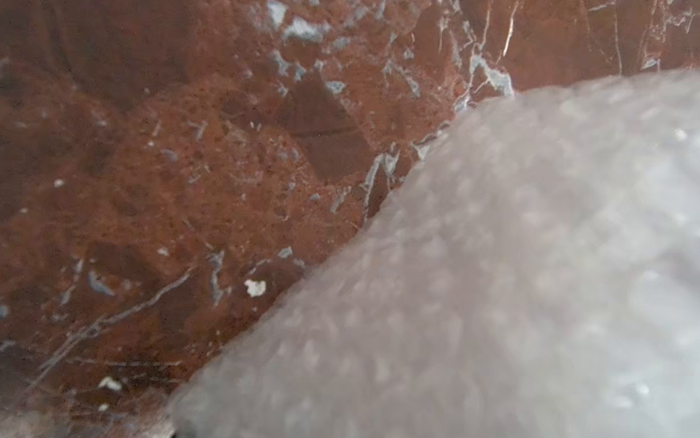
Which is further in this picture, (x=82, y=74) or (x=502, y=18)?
(x=502, y=18)

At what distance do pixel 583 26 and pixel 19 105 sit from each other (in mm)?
203

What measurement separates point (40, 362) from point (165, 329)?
27 mm

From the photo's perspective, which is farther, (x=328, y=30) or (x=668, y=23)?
(x=668, y=23)

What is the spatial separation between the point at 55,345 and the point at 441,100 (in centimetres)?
13.1

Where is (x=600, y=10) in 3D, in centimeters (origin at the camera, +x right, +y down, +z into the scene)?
(11.1, -8.7, 17.4)

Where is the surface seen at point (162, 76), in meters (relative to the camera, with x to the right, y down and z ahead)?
(-0.047, -0.033, 0.092)

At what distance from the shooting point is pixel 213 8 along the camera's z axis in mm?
96

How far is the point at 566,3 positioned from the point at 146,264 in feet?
0.601

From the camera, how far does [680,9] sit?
0.206 meters

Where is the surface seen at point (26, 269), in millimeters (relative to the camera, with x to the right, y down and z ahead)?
(-74, 11, 84)

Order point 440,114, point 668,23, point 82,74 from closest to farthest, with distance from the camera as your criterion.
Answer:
point 82,74
point 440,114
point 668,23

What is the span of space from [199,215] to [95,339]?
37mm

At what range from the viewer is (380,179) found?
5.03 inches

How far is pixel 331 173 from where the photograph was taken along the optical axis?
11.9 centimetres

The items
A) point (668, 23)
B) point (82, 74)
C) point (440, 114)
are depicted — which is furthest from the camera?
point (668, 23)

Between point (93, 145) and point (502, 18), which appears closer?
point (93, 145)

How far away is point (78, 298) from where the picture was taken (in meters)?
0.090

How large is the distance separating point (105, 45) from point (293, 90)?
0.156ft

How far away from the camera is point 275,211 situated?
11.1cm

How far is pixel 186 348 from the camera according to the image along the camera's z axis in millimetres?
104

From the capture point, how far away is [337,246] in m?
0.123

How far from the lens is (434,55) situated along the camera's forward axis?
0.132m
